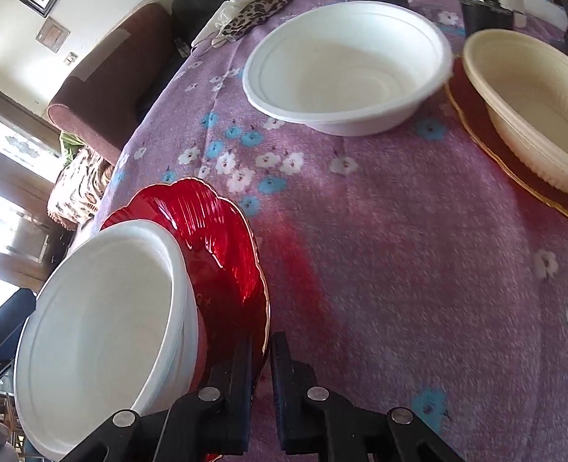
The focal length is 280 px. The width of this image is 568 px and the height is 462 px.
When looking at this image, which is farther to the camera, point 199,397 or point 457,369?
point 457,369

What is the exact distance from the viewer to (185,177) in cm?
25.6

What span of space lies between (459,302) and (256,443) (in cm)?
13.6

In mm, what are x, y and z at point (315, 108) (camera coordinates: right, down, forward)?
(27, -101, 208)

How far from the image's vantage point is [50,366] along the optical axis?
117mm

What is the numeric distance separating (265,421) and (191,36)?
5.565ft

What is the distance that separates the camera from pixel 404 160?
16.4 centimetres

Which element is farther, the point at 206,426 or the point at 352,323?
the point at 352,323

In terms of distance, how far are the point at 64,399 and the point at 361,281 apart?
20.3 cm

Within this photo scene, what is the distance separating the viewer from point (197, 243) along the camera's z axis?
0.520 ft

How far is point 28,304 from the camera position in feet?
0.38

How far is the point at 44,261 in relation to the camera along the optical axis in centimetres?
209.3

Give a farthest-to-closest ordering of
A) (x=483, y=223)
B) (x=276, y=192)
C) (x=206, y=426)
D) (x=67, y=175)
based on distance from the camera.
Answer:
(x=67, y=175)
(x=276, y=192)
(x=483, y=223)
(x=206, y=426)

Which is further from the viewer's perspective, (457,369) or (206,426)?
(457,369)

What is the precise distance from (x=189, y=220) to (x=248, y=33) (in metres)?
0.40

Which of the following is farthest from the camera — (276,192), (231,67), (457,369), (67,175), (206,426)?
(67,175)

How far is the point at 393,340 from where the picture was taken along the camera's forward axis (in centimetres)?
12.3

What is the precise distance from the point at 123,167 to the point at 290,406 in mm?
352

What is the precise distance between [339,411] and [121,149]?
1.42 meters

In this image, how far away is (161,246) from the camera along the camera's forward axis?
0.13m

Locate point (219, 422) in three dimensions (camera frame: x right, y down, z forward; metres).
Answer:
(-0.017, 0.054, 0.062)

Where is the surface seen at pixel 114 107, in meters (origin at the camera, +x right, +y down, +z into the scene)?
(-0.789, -0.634, 1.049)

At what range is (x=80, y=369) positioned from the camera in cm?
13.3
